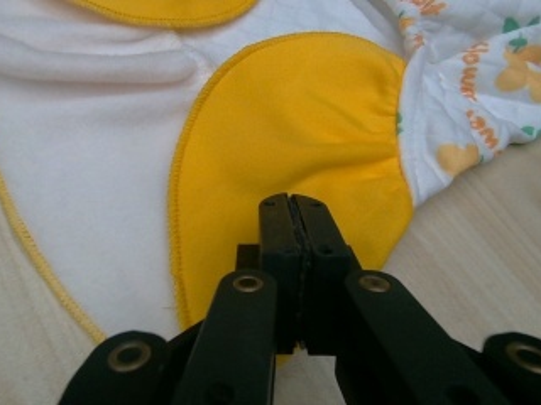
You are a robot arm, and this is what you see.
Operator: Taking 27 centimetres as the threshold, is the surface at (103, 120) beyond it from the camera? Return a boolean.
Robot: false
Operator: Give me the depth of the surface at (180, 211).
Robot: 11.3 centimetres
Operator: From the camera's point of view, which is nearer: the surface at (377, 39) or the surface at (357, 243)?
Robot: the surface at (357, 243)
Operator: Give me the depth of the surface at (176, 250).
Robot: 10.6 centimetres
